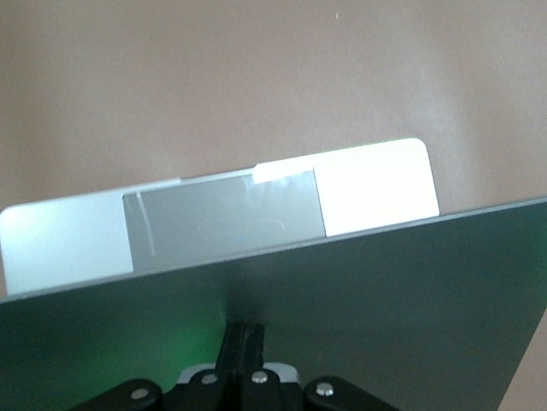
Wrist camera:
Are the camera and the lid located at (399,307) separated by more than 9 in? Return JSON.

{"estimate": false}

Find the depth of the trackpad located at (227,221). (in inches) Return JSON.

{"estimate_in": 10.9}

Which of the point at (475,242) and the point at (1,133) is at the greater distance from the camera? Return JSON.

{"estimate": "point at (1,133)"}

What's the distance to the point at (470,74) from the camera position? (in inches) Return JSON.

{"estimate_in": 12.0}

